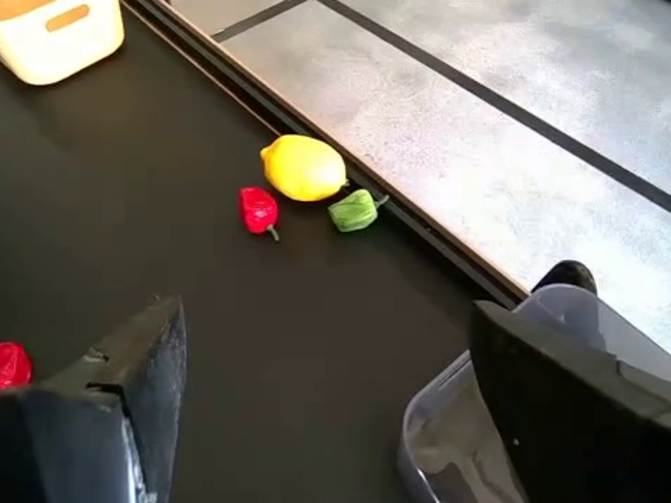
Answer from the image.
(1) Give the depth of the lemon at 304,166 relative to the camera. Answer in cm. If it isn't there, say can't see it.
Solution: 35.4
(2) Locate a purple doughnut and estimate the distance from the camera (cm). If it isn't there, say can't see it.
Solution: can't see it
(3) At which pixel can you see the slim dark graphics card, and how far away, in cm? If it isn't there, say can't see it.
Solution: can't see it
